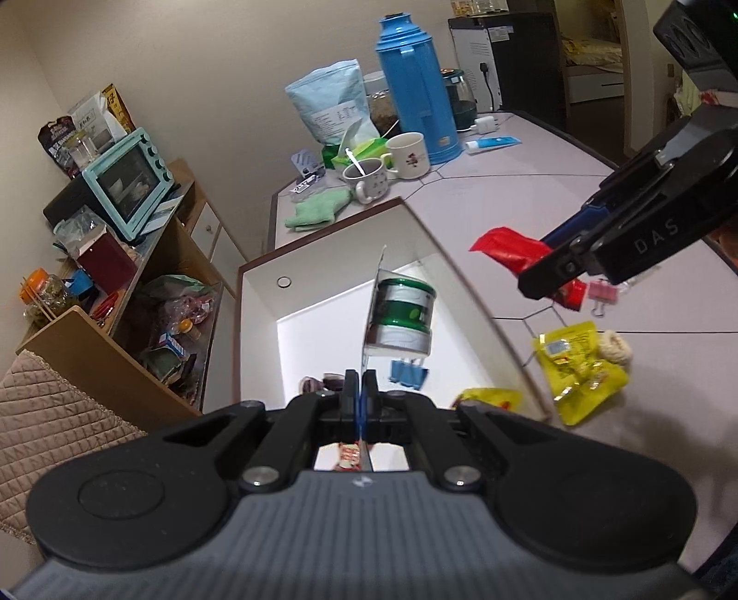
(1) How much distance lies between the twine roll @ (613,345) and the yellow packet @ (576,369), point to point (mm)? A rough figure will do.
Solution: 49
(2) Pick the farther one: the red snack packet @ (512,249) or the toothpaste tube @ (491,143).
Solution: toothpaste tube
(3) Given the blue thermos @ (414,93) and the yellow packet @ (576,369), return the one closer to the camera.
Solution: yellow packet
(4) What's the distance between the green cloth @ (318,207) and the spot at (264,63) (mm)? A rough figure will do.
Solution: 805
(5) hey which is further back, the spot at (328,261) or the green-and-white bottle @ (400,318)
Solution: spot at (328,261)
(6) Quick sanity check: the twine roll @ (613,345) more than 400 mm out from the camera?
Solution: nope
